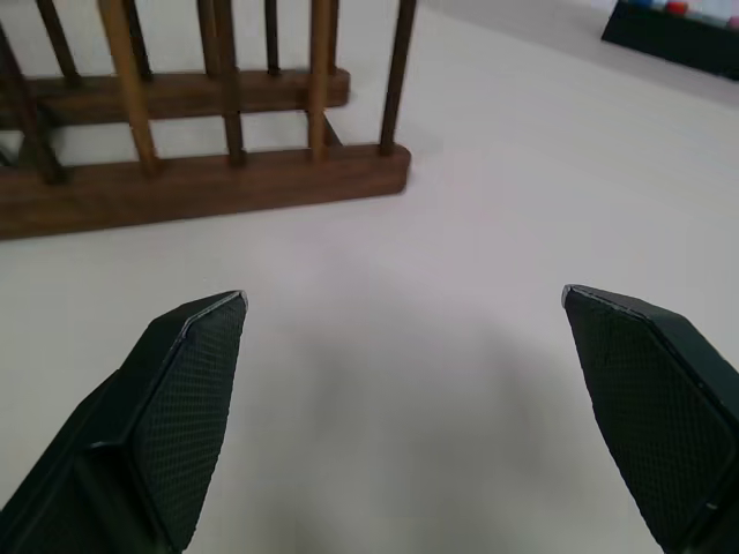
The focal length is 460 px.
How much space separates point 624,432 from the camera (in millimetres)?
79

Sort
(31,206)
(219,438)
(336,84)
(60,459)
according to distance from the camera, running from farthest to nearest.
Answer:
(336,84) > (31,206) > (219,438) > (60,459)

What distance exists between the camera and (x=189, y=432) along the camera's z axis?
72 millimetres

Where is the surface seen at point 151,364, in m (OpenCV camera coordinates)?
(-0.031, 0.013, 0.066)

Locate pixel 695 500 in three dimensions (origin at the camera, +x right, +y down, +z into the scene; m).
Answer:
(0.046, 0.031, 0.062)

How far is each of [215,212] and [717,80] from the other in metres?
0.450

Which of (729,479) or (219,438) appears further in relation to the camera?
(219,438)

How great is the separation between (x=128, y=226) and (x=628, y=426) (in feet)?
0.627

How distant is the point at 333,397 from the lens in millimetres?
135

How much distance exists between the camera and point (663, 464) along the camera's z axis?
0.068 m

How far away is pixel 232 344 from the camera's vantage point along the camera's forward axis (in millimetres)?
95

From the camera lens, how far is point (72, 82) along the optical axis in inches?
9.33

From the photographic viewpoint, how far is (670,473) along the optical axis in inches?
2.63

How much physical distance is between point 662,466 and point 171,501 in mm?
74

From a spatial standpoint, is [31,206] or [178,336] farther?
[31,206]

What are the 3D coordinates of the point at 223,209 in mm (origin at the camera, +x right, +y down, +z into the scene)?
(-62, -29, 201)

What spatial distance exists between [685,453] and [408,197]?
171 millimetres

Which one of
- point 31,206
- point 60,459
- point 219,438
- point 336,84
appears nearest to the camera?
point 60,459

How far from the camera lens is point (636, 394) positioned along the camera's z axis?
75 mm

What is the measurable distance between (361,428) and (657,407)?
0.080m

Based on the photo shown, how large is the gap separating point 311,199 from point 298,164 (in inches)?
0.70

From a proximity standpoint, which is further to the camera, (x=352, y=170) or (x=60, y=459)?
(x=352, y=170)

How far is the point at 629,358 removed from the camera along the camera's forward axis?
77mm
